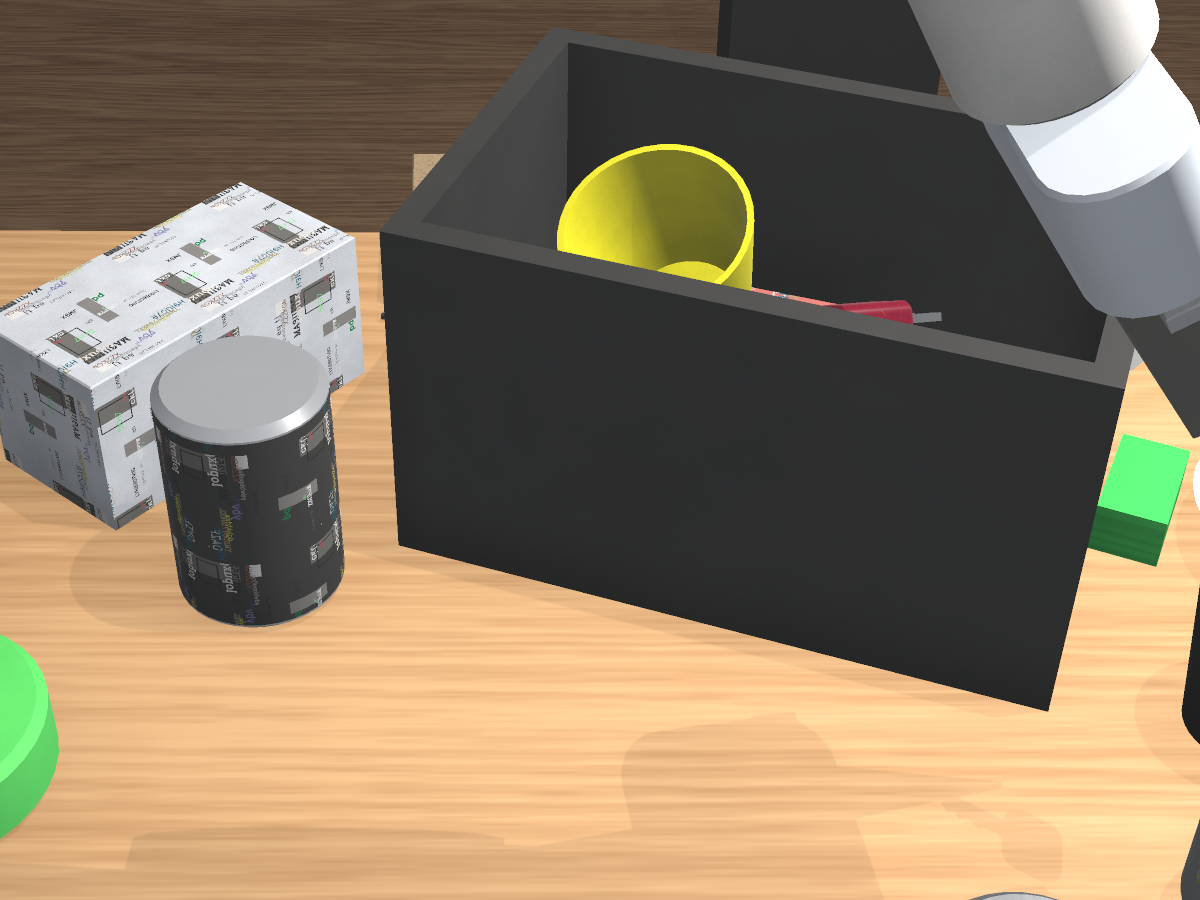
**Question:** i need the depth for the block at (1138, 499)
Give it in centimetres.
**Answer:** 87.5

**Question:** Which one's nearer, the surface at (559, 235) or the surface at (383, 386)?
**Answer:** surface at (559, 235)

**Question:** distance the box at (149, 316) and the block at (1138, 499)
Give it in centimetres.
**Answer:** 46.3

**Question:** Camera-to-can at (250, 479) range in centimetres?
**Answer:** 77.8

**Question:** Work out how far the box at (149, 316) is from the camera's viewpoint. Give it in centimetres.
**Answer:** 87.5

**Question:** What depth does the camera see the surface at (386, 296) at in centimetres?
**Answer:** 79.3

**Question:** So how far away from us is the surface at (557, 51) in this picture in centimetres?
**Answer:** 90.2

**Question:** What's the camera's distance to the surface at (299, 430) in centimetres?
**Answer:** 77.7

